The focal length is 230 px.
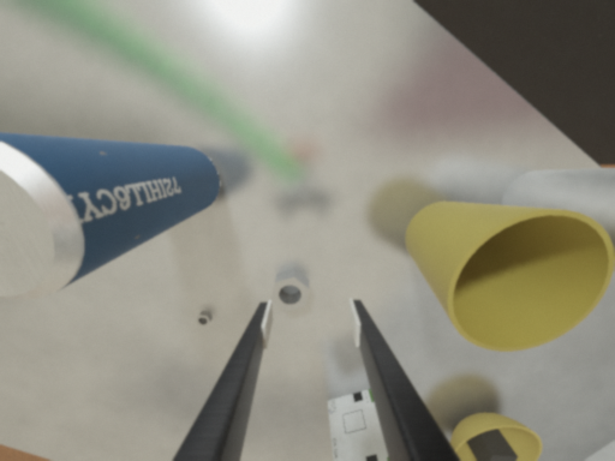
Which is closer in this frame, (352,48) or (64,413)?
(352,48)

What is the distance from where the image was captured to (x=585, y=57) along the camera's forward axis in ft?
1.080

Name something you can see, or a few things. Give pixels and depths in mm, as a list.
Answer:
- can (89, 204): 74 mm
- bowl (514, 436): 282 mm
- block (491, 447): 265 mm
- cup (511, 269): 175 mm
- nut (202, 321): 234 mm
- box (356, 429): 238 mm

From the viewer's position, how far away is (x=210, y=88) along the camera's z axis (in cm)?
17.3

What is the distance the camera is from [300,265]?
8.65 inches

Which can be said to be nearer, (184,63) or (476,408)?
(184,63)

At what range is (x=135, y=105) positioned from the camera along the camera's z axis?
6.91 inches

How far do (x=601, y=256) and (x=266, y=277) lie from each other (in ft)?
0.734

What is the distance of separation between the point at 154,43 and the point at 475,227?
24.2cm

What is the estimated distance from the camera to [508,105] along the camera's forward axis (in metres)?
0.180

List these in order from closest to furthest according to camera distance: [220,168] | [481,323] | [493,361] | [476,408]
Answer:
[481,323] < [220,168] < [493,361] < [476,408]

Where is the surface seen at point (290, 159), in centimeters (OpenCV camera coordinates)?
(-1.4, -5.8, 18.9)

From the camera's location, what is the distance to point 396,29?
16.3 cm

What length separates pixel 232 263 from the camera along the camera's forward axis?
0.218 meters

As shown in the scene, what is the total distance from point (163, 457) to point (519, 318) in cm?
43.3

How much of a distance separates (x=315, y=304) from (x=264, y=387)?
12.5cm

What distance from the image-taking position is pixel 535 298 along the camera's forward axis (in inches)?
6.13

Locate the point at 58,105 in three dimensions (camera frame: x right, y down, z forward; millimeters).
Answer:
(-188, -94, 175)
